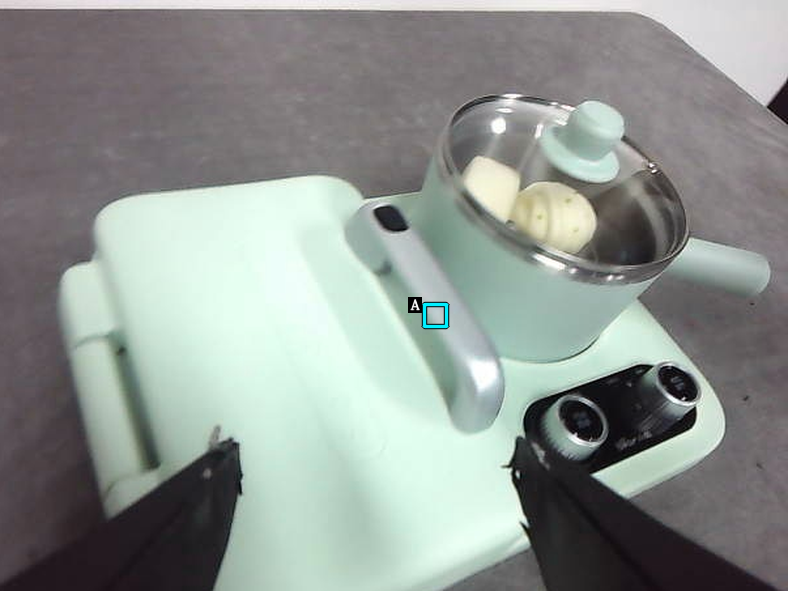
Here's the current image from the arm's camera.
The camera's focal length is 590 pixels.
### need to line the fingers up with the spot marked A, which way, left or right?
Right

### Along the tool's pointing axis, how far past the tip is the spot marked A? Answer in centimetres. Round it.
17 cm

